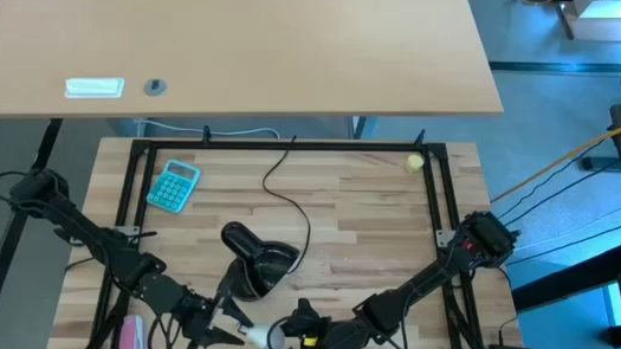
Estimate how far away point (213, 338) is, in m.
0.733
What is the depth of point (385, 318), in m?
0.710
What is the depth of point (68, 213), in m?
0.678
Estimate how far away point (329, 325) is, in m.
0.739
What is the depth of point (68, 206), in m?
0.677
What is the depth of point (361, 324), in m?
0.649
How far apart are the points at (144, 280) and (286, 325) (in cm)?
30.6
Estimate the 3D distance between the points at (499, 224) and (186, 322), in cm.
59.4
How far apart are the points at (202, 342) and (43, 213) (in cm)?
37.4
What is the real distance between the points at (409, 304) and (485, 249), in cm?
16.9
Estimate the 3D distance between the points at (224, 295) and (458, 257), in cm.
42.7
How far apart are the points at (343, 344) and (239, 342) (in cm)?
22.2
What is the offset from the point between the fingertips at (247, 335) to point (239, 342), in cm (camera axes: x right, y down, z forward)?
-1.6, 1.3, -0.4
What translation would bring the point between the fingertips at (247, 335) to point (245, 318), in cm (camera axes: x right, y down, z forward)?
-0.4, -3.5, -0.5
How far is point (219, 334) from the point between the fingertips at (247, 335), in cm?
5.7
